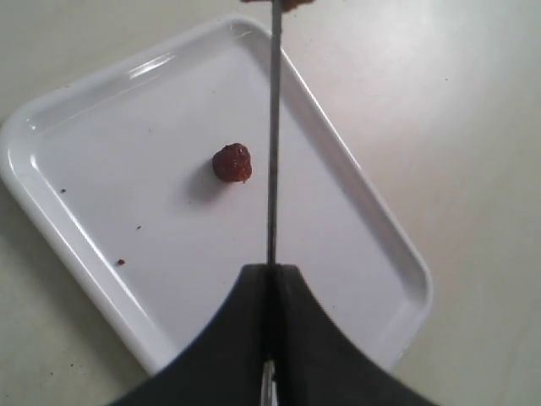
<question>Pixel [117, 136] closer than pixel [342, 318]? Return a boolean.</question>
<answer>true</answer>
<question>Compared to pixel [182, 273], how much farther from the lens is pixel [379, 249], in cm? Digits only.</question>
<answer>7.3</answer>
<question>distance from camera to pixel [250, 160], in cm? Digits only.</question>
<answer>25.5</answer>
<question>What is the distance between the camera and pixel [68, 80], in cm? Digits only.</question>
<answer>23.4</answer>
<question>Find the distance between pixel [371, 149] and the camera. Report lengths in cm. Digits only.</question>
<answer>33.3</answer>
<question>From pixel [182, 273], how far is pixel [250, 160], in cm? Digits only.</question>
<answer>7.8</answer>
